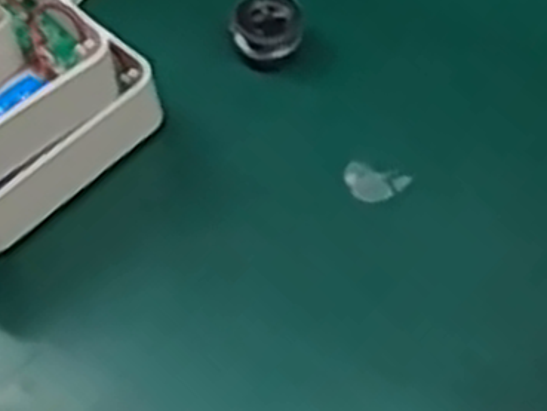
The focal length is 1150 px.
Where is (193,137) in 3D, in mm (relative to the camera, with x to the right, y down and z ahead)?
(-43, -37, 627)

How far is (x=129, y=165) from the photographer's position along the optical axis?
2.069 ft

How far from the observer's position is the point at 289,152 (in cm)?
61.3

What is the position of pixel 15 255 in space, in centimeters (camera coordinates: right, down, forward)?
(-13.2, 2.6, 61.2)

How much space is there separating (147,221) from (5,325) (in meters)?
0.088

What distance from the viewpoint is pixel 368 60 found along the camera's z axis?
2.096 ft

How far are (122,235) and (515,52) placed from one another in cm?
25.1

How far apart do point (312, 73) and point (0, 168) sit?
17.4cm

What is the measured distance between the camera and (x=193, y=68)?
0.651 meters

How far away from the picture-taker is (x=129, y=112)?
0.613 metres

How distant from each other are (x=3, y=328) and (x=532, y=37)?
13.37 inches

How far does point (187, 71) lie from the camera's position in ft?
2.131

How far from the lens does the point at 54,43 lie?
60.1cm

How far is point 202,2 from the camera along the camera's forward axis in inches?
26.87

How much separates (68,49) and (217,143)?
0.297ft

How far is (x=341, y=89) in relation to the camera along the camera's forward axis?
625 millimetres

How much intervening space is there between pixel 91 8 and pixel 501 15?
0.250 m

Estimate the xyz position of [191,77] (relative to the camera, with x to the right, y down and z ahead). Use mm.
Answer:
(-45, -71, 647)
